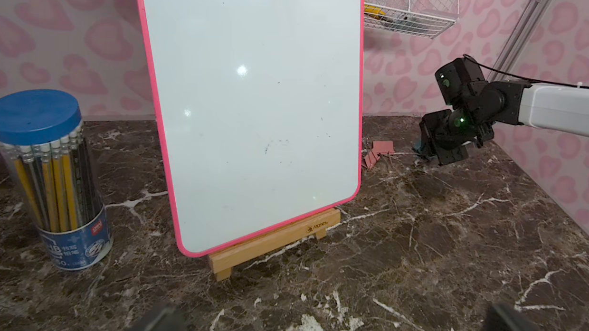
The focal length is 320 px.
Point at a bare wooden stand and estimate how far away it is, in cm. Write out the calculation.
Position in the image: (233, 256)
Endpoints: (212, 268), (340, 220)
Apparent size = sqrt((340 - 212)^2 + (268 - 220)^2) = 137 px
True size: about 18.4 cm
Depth = focal length * true size / apparent size = 320 * 18.4 / 137 = 43.0 cm
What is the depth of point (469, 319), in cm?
46.5
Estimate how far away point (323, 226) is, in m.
0.47
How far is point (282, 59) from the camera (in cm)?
39.7
